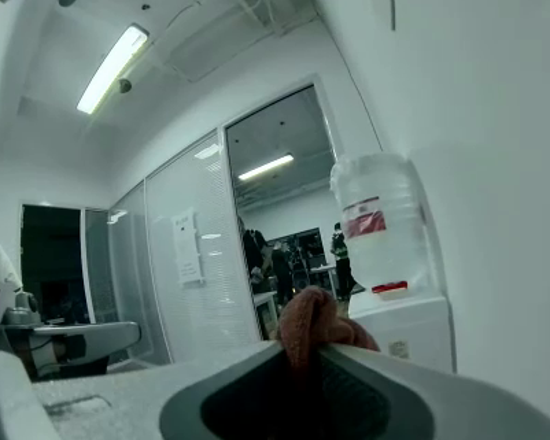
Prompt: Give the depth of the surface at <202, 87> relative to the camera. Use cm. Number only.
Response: 214.0

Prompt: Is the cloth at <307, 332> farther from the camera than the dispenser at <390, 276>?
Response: No.

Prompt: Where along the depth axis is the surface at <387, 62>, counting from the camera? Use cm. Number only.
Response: 43.5

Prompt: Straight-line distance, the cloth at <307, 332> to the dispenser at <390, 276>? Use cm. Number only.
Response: 53.5

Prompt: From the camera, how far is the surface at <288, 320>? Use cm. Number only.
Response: 9.6

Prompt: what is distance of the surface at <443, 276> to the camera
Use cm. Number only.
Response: 44.7

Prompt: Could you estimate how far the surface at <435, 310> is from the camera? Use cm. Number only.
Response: 41.6

